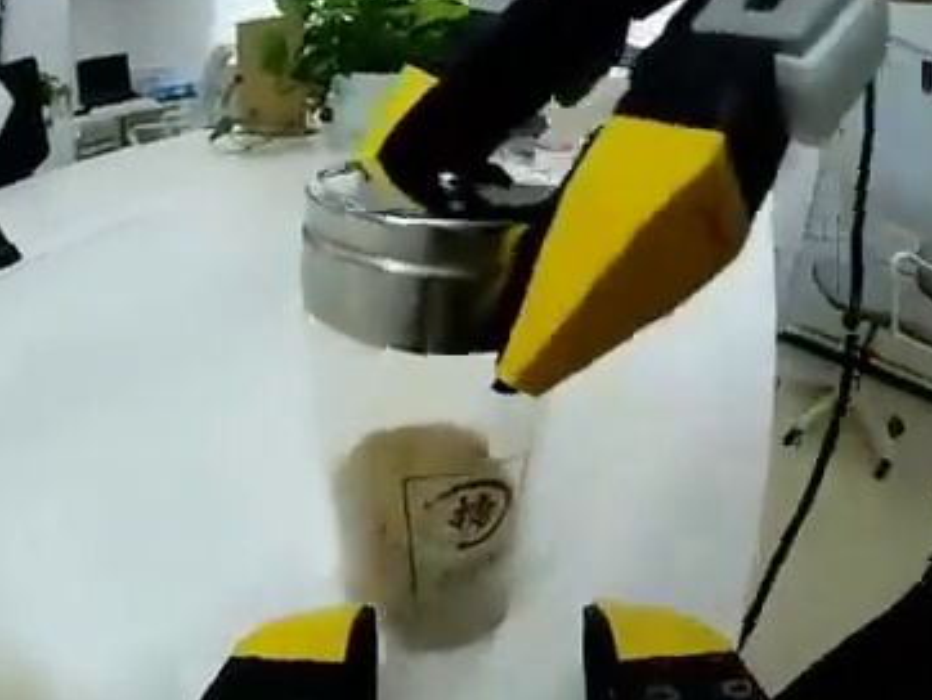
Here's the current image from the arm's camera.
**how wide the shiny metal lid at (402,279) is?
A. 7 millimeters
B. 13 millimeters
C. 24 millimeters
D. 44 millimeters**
C

